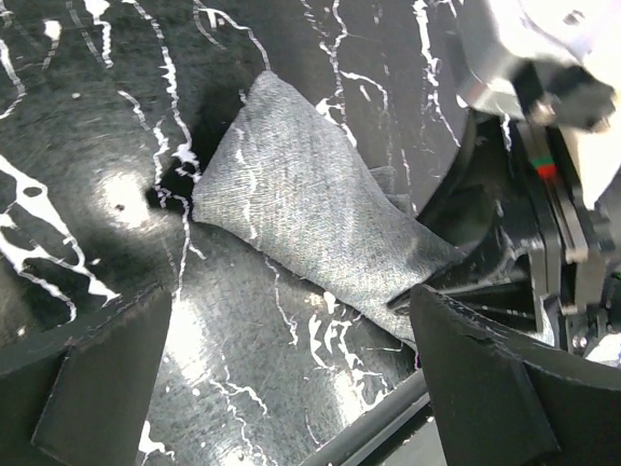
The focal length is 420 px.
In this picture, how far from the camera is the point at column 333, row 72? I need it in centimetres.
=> About 24.7 centimetres
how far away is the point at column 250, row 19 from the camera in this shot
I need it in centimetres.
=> About 21.5 centimetres
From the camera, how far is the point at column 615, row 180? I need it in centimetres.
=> About 16.5 centimetres
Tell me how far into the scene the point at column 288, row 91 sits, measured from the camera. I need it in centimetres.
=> About 20.1 centimetres
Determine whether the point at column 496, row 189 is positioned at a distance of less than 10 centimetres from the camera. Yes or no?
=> No
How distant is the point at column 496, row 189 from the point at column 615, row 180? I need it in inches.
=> About 2.2 inches
